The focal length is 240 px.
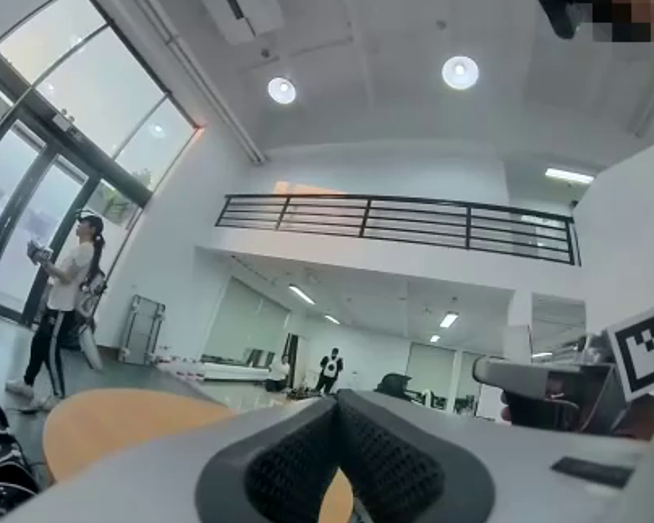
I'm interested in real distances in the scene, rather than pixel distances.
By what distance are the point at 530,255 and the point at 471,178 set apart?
1523mm

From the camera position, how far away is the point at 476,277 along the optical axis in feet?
8.464

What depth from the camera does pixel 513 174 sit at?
4.042 meters

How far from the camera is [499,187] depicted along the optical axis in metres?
3.225

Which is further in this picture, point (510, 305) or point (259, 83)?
point (259, 83)

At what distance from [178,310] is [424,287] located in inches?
169.01

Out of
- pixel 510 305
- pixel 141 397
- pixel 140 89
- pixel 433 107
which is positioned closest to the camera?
pixel 141 397

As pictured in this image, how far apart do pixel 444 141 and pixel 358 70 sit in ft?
6.760

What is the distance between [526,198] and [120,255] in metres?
7.262

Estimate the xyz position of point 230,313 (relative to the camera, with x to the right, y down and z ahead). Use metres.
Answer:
(-2.336, 1.239, 5.628)

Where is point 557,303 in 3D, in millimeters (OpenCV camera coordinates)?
(2892, 495, 2341)

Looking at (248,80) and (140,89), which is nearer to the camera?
(140,89)

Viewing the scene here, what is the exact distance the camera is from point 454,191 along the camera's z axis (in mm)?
3408

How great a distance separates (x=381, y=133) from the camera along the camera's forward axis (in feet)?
13.470

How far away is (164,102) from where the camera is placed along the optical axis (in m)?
3.435

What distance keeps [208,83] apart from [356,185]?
3141 millimetres

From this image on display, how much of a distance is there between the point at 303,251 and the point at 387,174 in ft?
6.345

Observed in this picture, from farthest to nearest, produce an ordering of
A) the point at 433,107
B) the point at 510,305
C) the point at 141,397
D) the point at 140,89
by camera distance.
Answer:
the point at 433,107 > the point at 140,89 > the point at 510,305 > the point at 141,397

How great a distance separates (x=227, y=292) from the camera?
5.471 meters

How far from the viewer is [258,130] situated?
16.636ft

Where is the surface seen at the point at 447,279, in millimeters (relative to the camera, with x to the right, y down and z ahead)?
(1415, 201, 2684)

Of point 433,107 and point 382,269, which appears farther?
point 433,107

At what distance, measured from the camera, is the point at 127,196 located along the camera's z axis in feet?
10.493
